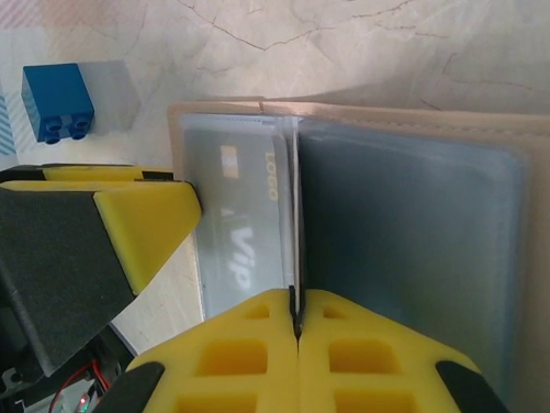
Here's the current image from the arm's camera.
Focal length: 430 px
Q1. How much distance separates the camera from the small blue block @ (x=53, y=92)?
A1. 26.7 cm.

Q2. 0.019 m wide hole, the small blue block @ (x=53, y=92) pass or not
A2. No.

